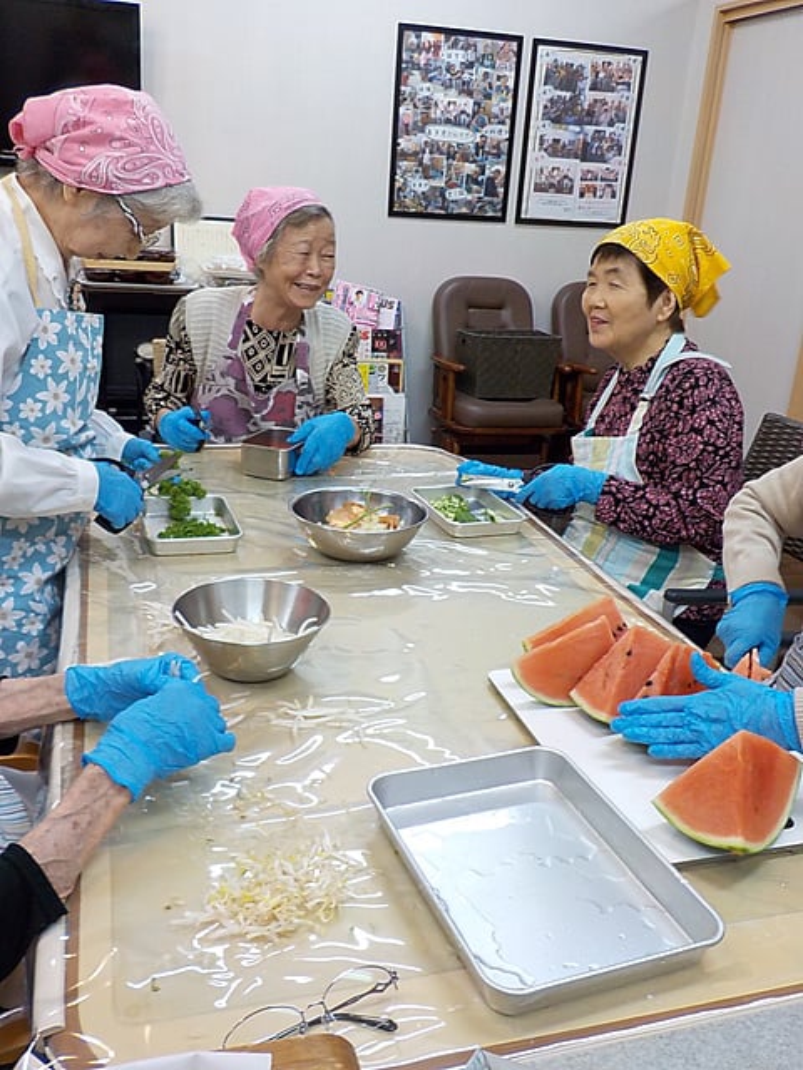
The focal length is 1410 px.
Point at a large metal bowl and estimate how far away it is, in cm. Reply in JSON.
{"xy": [256, 611], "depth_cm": 194.0}
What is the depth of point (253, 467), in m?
2.733
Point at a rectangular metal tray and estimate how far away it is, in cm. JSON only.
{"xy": [539, 878], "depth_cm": 146.1}
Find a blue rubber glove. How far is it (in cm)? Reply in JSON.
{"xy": [161, 736], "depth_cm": 153.0}
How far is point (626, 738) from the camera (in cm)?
166.0
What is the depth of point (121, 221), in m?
2.080
